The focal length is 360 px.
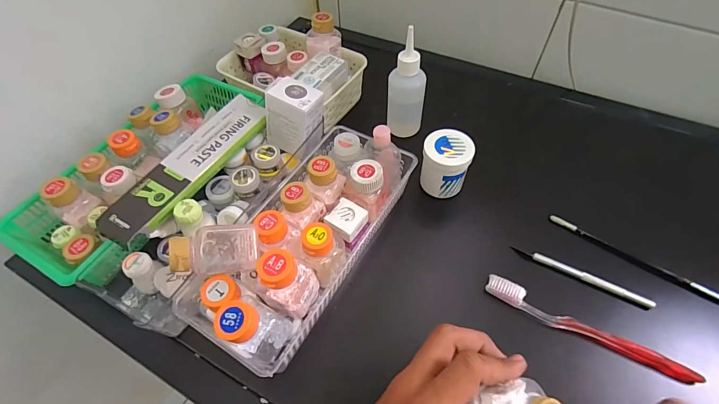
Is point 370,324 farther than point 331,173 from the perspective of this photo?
Yes

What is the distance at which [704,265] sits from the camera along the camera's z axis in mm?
415

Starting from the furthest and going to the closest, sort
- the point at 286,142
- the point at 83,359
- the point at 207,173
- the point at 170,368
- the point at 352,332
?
the point at 83,359 → the point at 352,332 → the point at 286,142 → the point at 207,173 → the point at 170,368

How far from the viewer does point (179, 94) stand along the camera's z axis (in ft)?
1.513

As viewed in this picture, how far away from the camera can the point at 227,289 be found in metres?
0.309

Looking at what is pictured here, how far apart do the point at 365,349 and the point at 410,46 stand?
1.284 feet

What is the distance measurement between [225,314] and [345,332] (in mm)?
242

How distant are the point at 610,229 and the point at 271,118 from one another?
48.1 cm

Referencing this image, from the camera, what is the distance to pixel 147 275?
0.362 meters

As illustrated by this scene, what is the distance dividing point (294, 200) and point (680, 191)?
0.457 m

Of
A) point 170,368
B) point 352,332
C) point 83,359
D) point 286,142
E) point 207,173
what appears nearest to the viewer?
point 170,368

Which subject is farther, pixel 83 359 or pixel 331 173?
pixel 83 359

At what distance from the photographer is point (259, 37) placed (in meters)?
0.523

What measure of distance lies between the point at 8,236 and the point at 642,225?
734 millimetres

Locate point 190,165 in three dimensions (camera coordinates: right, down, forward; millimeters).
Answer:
(-178, -39, 378)

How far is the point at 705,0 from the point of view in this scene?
571 mm

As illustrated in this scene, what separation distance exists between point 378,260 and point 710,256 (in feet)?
1.276

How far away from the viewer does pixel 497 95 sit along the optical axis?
0.578 meters

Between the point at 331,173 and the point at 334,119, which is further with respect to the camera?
the point at 334,119

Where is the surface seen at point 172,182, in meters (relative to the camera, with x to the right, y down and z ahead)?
(-0.188, -0.020, 0.362)

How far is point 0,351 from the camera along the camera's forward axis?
1.722 ft

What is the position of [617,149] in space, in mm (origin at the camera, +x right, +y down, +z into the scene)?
(351, -72, 489)

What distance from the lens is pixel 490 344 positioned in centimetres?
27.8
